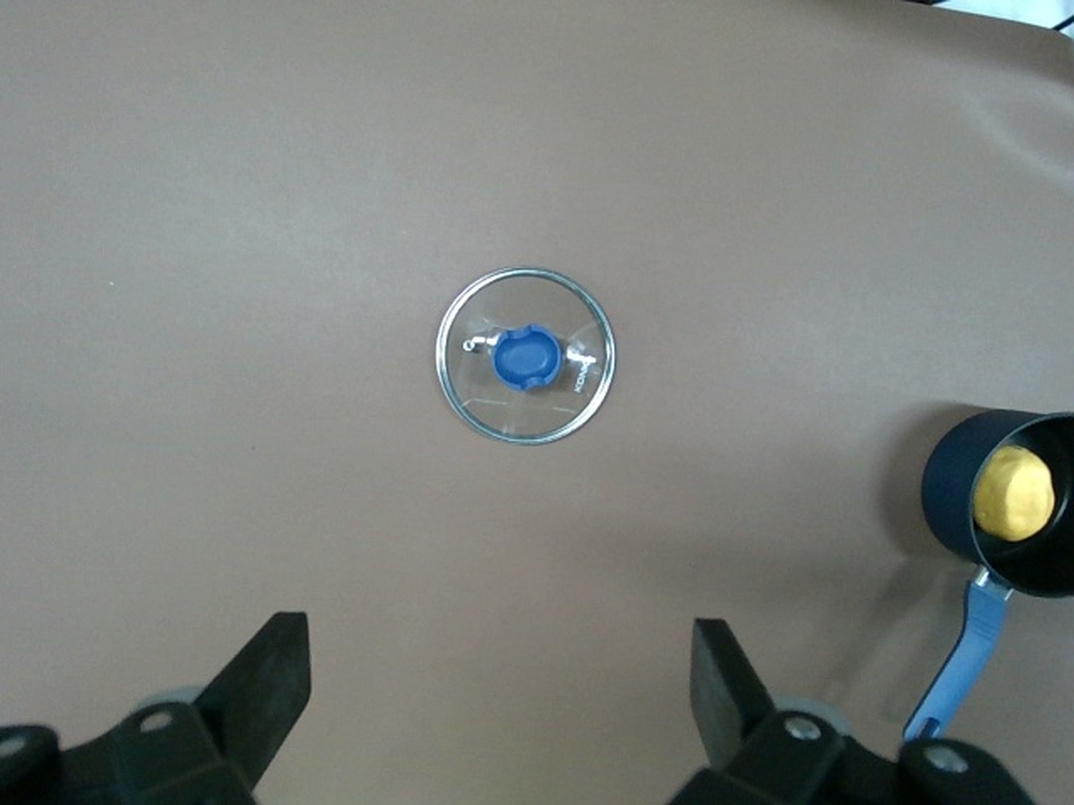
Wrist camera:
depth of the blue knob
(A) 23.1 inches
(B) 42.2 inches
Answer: (A) 23.1 inches
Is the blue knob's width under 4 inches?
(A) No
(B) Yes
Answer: (B) Yes
